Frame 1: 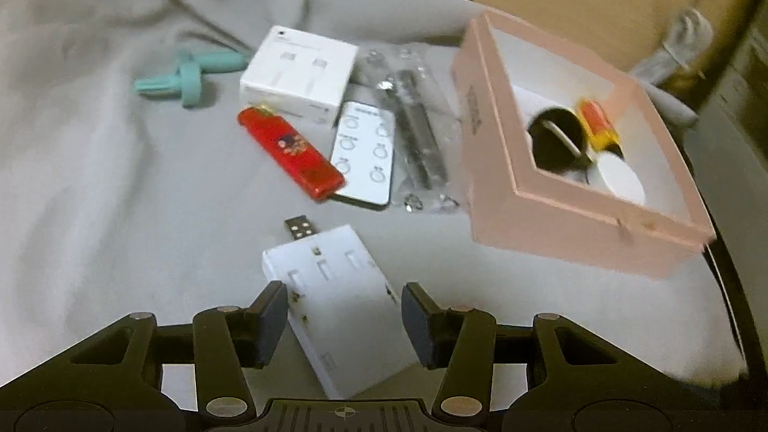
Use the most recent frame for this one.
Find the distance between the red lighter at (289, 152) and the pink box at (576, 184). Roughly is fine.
6 inches
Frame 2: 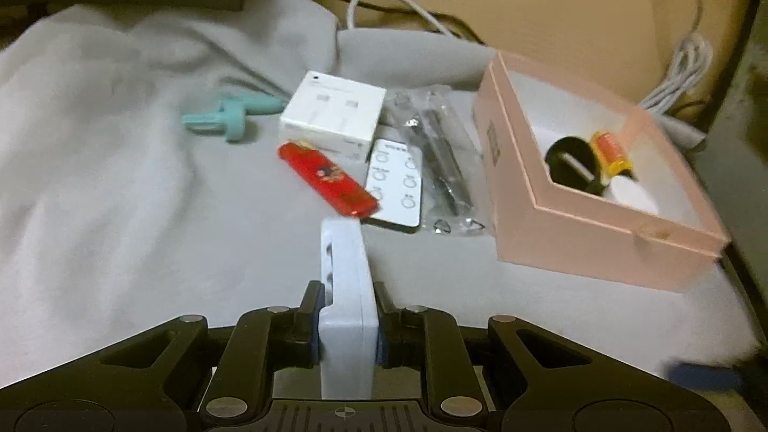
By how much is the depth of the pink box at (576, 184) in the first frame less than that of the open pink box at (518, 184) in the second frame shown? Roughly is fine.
2 inches
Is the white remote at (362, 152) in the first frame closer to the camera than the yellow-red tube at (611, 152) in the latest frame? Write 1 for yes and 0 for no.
1
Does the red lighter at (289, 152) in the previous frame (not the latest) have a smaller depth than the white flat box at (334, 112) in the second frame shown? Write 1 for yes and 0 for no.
1
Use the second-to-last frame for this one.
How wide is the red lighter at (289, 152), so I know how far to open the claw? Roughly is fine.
1 inch
